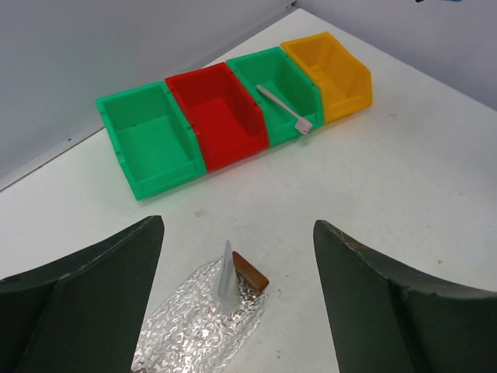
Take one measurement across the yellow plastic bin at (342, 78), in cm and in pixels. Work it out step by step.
True span ≈ 18.3 cm
Opposite edges: (312, 35), (356, 111)
Span in the image = √((356 − 312)² + (111 − 35)²) = 88 px
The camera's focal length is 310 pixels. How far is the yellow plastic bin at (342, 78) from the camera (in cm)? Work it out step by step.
Distance = focal length × true span ÷ span in the image = 310 × 18.3 ÷ 88 = 64.5 cm
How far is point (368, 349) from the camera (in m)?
0.080
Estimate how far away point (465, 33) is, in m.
0.648
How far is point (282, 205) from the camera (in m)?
0.512
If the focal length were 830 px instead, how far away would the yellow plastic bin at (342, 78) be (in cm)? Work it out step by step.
Distance = focal length × true span ÷ span in the image = 830 × 18.3 ÷ 88 = 172.6 cm
